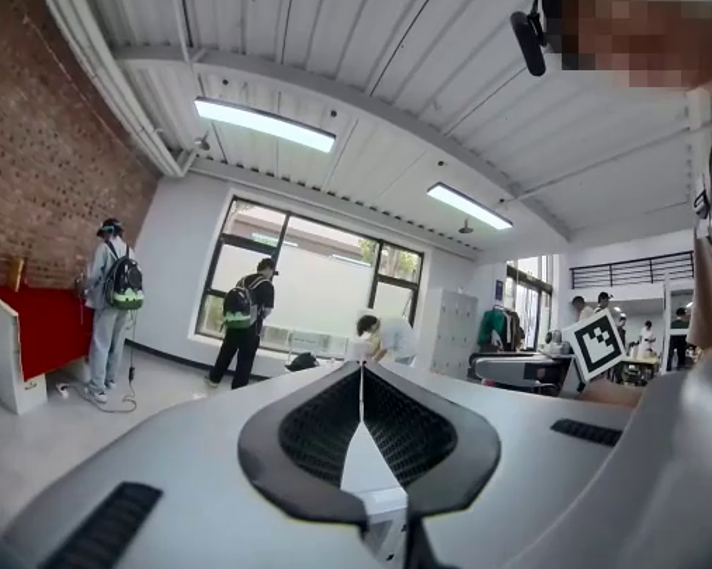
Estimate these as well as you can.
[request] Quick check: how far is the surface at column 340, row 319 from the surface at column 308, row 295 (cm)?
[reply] 67.2
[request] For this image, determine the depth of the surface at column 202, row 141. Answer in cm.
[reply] 158.0
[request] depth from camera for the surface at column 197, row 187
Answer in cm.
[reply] 256.5
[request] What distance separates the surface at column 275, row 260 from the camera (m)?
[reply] 3.221
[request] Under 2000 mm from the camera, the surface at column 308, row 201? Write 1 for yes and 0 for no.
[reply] 0
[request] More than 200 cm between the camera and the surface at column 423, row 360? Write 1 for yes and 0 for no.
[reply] 1
